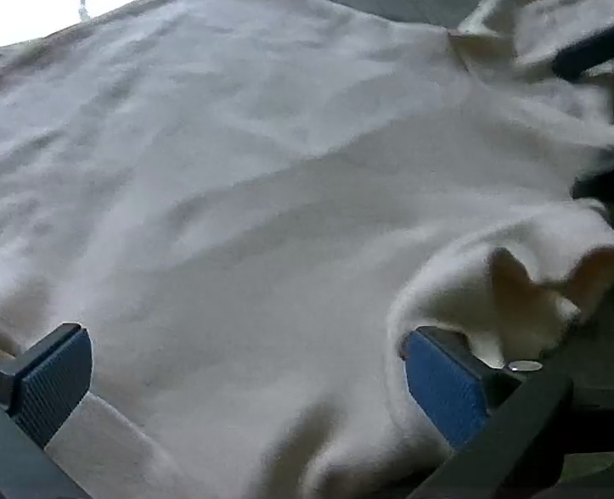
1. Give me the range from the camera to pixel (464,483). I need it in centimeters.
about 6.7 cm
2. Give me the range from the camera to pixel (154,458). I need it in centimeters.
about 15.7 cm
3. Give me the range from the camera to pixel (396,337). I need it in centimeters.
about 17.7 cm
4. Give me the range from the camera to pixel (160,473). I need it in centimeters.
about 15.4 cm
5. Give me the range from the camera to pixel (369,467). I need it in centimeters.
about 15.1 cm
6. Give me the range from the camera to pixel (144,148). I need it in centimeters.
about 26.1 cm
